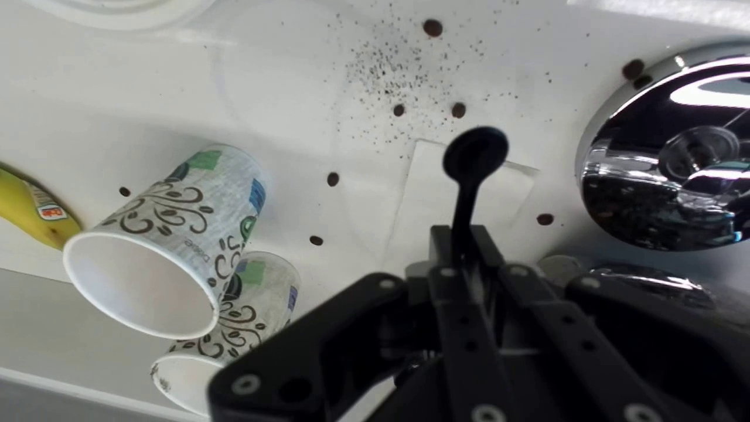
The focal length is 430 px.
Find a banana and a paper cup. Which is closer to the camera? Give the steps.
Banana: at (30, 208), depth ≈ 35.2 cm
Paper cup: at (152, 262), depth ≈ 27.7 cm
Depths: 27.7 < 35.2
Closer: paper cup
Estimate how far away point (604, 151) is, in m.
0.245
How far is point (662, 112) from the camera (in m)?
0.227
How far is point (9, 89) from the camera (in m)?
0.311
